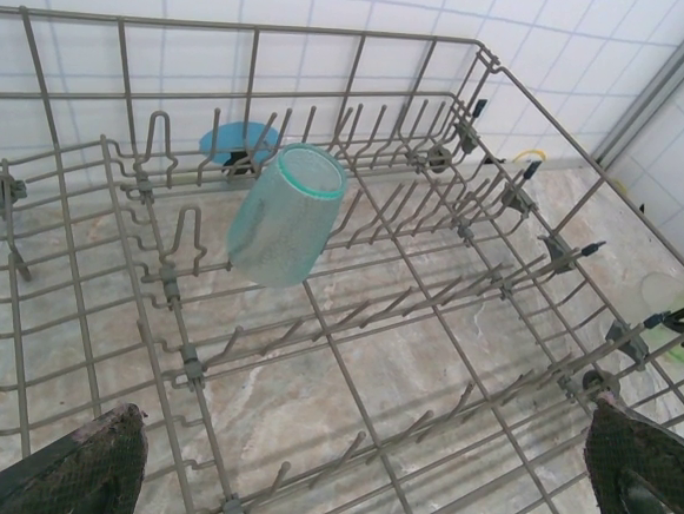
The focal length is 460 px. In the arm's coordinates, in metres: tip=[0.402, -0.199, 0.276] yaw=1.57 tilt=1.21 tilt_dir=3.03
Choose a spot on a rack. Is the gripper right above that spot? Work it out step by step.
Rack: at (125, 304)
Going straight down, the gripper lands: below the image
Offset right in the image ≈ -0.130 m
Offset up in the image ≈ 0.191 m
Image right, in the arm's axes = (cos(yaw), sin(yaw)) = (cos(1.57), sin(1.57)) = (0.001, 1.000)
Image up, in the arm's axes = (-sin(yaw), cos(yaw)) = (-1.000, 0.001)
Move = offset right × image right + offset up × image up = -0.130 × (0.001, 1.000) + 0.191 × (-1.000, 0.001) = (-0.191, -0.130) m
New position = tip + move = (0.402, -0.199) + (-0.191, -0.130) = (0.211, -0.329) m
Length of the move = √((-0.191)² + (-0.130)²) = 0.231 m
Lined up (within 0.02 m)? 0.231 ≥ 0.02, so no
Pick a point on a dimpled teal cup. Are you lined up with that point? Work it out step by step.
Dimpled teal cup: at (280, 230)
Going straight down, the gripper lands: below the image
Offset right in the image ≈ -0.017 m
Offset up in the image ≈ 0.203 m
Image right, in the arm's axes = (cos(yaw), sin(yaw)) = (cos(1.57), sin(1.57)) = (0.001, 1.000)
Image up, in the arm's axes = (-sin(yaw), cos(yaw)) = (-1.000, 0.001)
Move = offset right × image right + offset up × image up = -0.017 × (0.001, 1.000) + 0.203 × (-1.000, 0.001) = (-0.203, -0.017) m
New position = tip + move = (0.402, -0.199) + (-0.203, -0.017) = (0.199, -0.216) m
Length of the move = √((-0.203)² + (-0.017)²) = 0.204 m
Lined up (within 0.02 m)? 0.204 ≥ 0.02, so no
